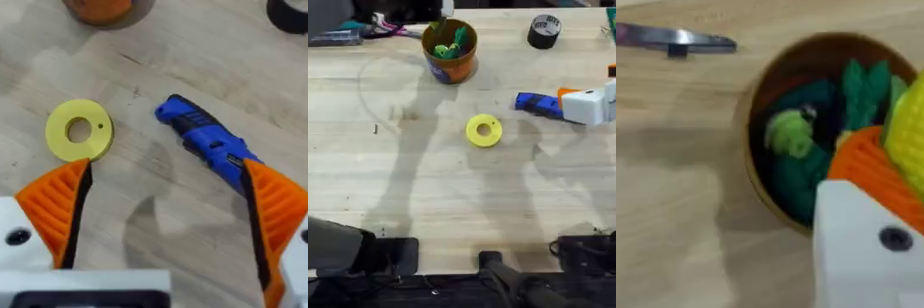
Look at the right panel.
Does the gap between the lens and the orange-brown bucket located at (767, 169) exceed 50 centimeters?
(A) No
(B) Yes
Answer:
(A)
What is the Euclidean distance between the point at (733, 193) and the orange-brown bucket located at (767, 169)?
(A) 7.2 centimeters
(B) 4.5 centimeters
(C) 2.9 centimeters
Answer:
(B)
Which is nearer in depth, the point at (807, 162) or the point at (720, 118)?
(A) the point at (807, 162)
(B) the point at (720, 118)
Answer:
(A)
Is the point at (622, 239) more than 68 centimeters from where the picture was taken?
(A) No
(B) Yes
Answer:
(A)
what depth is the point at (885, 305) at
(A) 3.4 centimeters
(B) 5.8 centimeters
(C) 9.9 centimeters
Answer:
(C)
Let me know whether the point at (733, 193) is farther from the camera than 86 centimeters.
(A) No
(B) Yes
Answer:
(A)
How far away from the viewer does the point at (631, 0) sit?
(A) 38.5 centimeters
(B) 11.5 centimeters
(C) 21.0 centimeters
Answer:
(A)
depth from camera for the point at (730, 60)
(A) 38.8 centimeters
(B) 76.6 centimeters
Answer:
(A)
